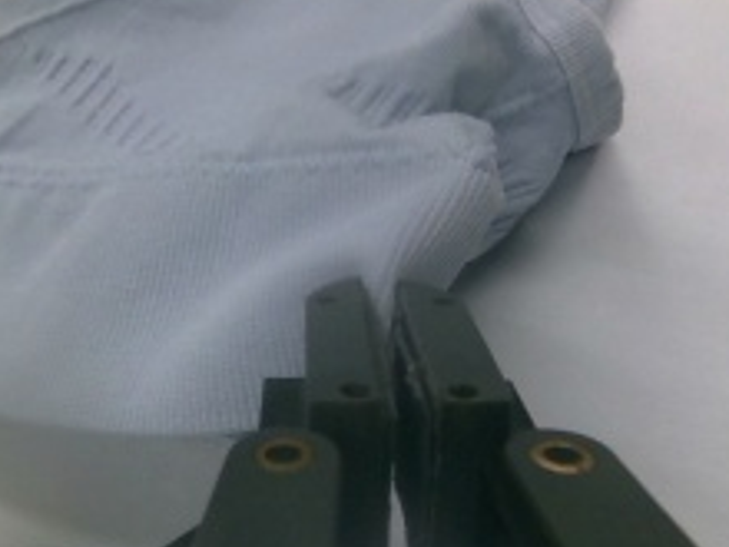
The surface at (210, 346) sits 121 mm from the camera.
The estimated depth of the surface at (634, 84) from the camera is 235 mm.
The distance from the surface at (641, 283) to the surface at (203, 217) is 111 mm.
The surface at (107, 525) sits 152 mm from the camera.
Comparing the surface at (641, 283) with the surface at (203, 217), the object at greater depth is the surface at (641, 283).
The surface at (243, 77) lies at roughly 176 mm from the camera.
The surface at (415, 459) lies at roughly 84 mm from the camera.
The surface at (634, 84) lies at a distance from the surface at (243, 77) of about 129 mm.
